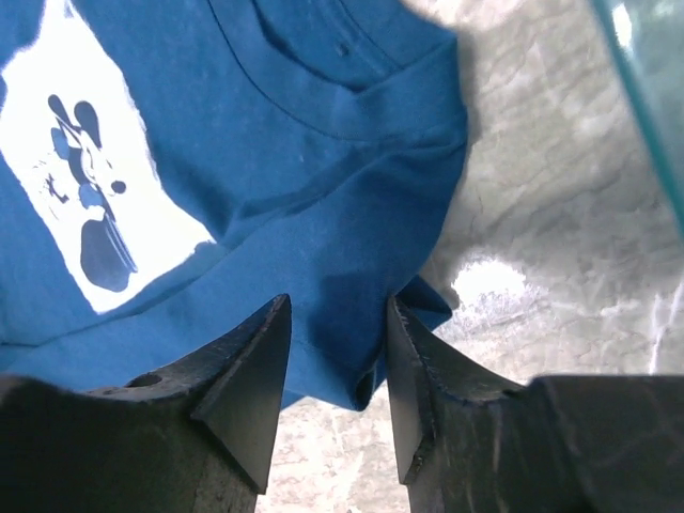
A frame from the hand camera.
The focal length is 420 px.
* **the spot at pixel [370, 438] depth:** 24.4 centimeters
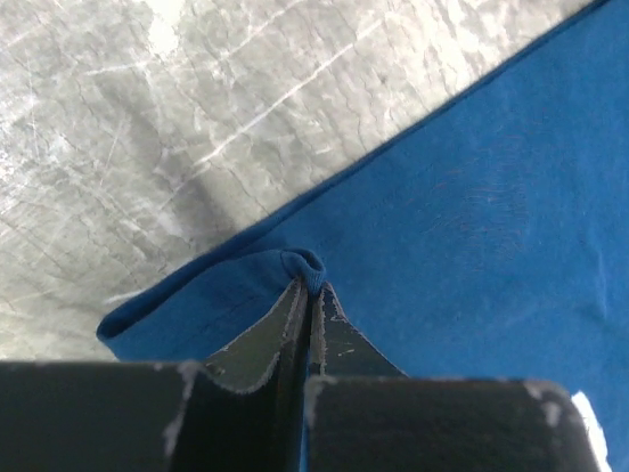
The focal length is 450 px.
* **the spot at pixel [574, 156] depth:** 22.9 centimeters
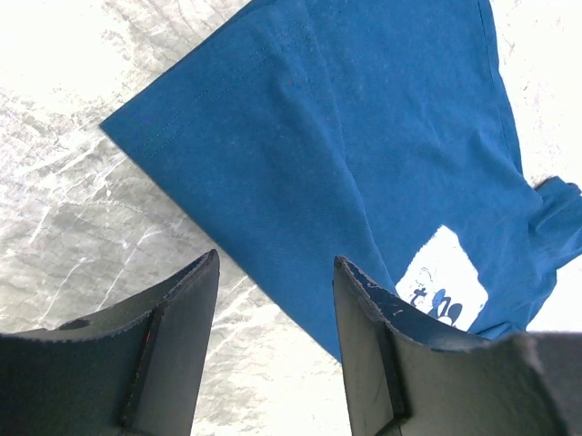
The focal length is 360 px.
* **the spot at pixel [105, 298] depth:** 20.1 centimeters
